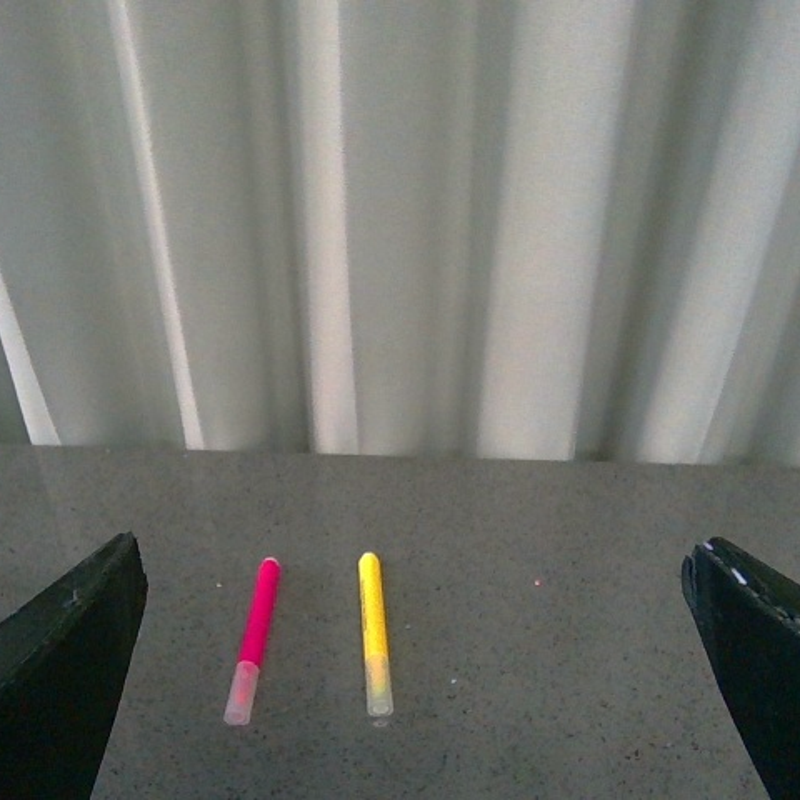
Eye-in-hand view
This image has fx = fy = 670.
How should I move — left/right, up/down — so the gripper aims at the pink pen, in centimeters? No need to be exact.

The move is 7 centimetres to the left and 28 centimetres down.

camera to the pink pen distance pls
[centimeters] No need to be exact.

Somewhere near 43 centimetres.

